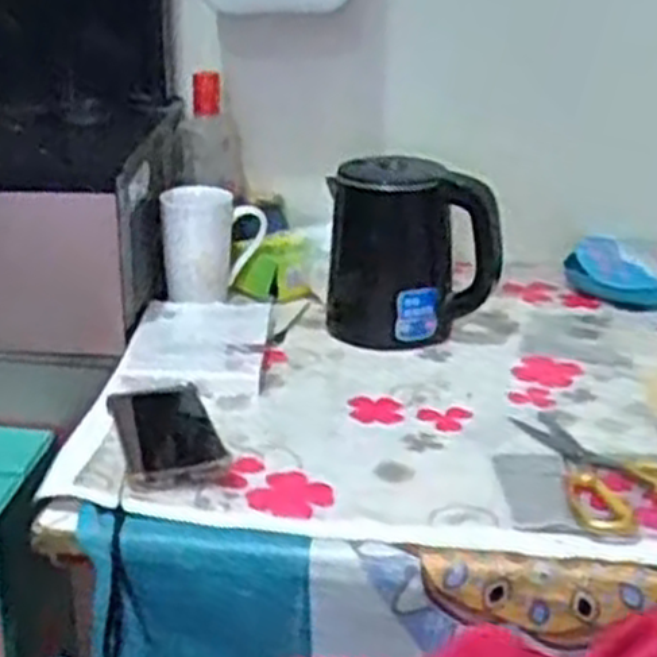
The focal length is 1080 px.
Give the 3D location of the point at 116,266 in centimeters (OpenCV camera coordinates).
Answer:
(-19.6, -5.7, 99.0)

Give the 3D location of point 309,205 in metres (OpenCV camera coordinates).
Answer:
(-0.025, -0.157, 1.383)

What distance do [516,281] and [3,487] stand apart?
641 mm

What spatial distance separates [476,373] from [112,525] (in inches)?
15.72

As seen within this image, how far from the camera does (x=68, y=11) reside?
112.1cm

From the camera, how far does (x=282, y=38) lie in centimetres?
116.3

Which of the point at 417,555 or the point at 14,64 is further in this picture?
the point at 14,64

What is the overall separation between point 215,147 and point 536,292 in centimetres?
39.5

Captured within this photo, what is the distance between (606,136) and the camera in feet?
4.225

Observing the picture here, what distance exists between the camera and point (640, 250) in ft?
4.003

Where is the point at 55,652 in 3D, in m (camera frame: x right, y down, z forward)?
(-0.273, 0.324, 1.086)

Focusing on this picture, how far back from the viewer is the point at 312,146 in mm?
1313

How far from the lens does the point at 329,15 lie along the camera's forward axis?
112.7 cm

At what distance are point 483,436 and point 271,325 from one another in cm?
29.3

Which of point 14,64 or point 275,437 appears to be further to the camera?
point 14,64

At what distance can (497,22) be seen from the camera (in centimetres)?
109.9

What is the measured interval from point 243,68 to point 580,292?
1.474 ft

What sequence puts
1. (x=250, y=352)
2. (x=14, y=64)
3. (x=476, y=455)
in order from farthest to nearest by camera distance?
(x=14, y=64) → (x=250, y=352) → (x=476, y=455)

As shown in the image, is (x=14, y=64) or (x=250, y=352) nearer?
(x=250, y=352)

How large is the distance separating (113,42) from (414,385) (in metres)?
0.496

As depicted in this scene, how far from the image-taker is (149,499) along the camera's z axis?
79.3 centimetres

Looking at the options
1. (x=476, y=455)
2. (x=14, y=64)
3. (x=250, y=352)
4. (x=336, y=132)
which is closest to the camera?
(x=476, y=455)

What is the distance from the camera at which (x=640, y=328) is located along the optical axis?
44.30 inches
